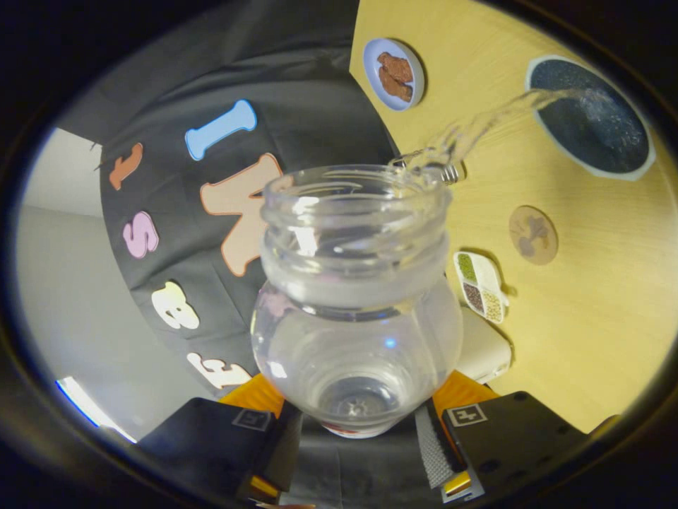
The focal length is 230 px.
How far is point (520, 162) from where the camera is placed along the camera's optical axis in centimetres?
18.5

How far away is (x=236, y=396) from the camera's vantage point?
7.6 cm

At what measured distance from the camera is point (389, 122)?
478mm

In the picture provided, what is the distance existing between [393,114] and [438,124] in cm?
17.7

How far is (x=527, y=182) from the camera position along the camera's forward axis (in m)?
0.19

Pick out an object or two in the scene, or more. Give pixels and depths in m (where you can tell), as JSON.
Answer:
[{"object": "clear plastic bottle", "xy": [355, 311]}, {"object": "small blue plate", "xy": [393, 73]}, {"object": "wooden table", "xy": [609, 297]}, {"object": "dark cup", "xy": [592, 121]}, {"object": "round brown coaster", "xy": [533, 235], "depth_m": 0.212}]

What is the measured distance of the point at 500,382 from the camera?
0.41 metres

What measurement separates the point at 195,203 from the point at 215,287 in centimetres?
35.4

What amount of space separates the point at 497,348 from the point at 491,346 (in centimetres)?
1.3

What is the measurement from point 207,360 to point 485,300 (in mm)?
1124

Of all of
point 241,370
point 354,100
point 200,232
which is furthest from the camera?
point 241,370

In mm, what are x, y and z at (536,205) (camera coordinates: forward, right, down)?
(190, 225, -70)

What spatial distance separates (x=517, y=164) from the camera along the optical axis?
19.2 centimetres

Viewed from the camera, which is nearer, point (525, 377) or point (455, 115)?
point (455, 115)

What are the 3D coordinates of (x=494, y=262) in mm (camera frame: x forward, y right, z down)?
(327, 261, 13)

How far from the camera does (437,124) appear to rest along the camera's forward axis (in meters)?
0.31

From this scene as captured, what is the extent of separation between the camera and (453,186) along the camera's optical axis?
1.213 ft

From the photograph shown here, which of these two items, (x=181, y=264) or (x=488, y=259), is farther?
(x=181, y=264)
